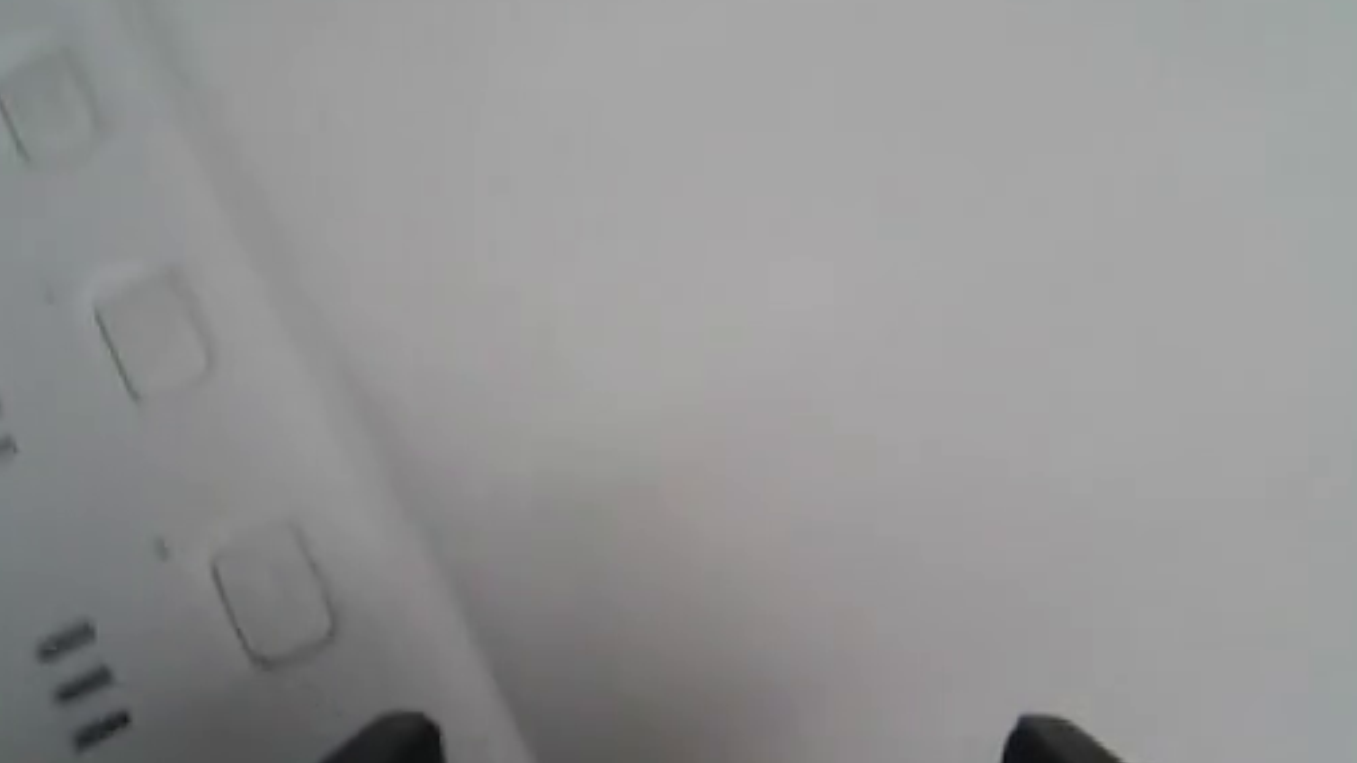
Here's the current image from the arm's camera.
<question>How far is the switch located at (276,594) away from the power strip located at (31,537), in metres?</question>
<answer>0.032</answer>
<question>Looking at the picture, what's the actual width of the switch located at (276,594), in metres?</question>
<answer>0.012</answer>
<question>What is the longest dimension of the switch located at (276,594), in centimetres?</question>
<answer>1.7</answer>
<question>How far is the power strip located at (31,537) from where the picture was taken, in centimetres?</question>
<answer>16.7</answer>
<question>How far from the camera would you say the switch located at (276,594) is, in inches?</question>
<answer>6.4</answer>
